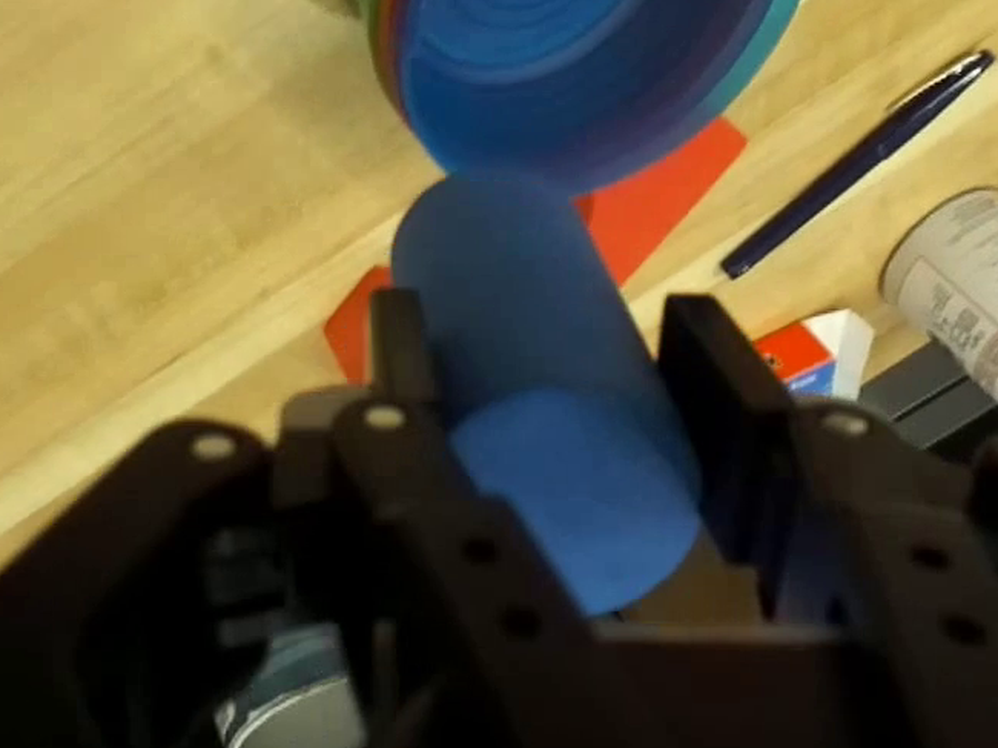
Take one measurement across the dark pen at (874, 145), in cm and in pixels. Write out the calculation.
Real span ≈ 14.2 cm
Edge pixels: (721, 273), (988, 51)
Apparent span = √((988 - 721)² + (273 - 51)²) = 347 px
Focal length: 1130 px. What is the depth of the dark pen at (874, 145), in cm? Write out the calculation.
Distance = focal length · real span / apparent span = 1130 · 14.2 / 347 = 46.2 cm
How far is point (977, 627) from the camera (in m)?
0.087
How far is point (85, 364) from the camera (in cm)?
38.5
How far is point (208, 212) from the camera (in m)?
0.364
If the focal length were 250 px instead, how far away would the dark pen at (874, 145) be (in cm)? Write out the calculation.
Distance = focal length · real span / apparent span = 250 · 14.2 / 347 = 10.2 cm
